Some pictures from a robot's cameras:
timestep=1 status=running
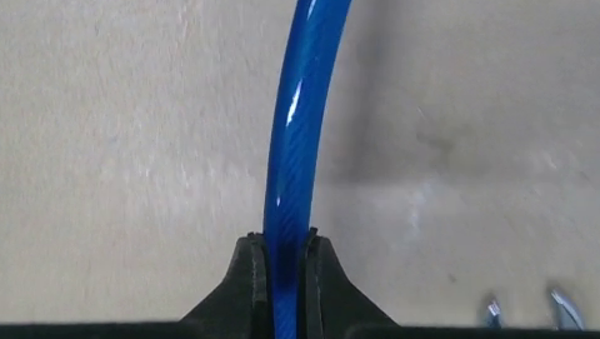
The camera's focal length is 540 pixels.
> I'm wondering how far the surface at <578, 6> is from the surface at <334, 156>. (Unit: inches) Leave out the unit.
3.1
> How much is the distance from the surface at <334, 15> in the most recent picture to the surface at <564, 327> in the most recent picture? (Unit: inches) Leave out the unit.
5.2
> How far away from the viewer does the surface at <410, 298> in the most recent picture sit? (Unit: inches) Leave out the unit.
7.3
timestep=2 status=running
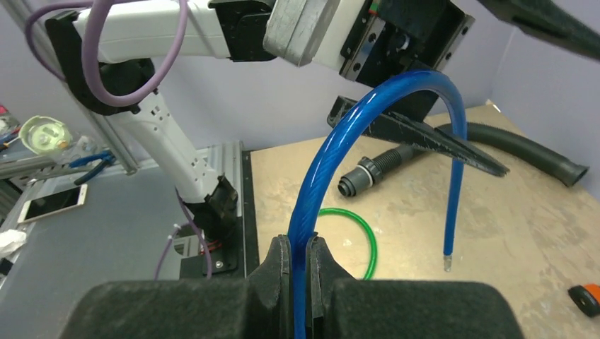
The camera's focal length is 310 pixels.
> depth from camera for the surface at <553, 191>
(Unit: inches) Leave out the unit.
25.7
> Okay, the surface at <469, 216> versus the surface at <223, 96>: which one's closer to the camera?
surface at <469, 216>
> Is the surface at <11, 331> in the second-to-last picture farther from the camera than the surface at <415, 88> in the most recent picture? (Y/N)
N
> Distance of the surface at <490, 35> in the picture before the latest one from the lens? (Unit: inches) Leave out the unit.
5.8
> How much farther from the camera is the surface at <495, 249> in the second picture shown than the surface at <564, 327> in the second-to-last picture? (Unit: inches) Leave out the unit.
15.5
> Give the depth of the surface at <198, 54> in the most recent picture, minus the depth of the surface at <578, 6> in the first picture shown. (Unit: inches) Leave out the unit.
6.9
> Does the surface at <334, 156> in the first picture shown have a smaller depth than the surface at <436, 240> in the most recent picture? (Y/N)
Y
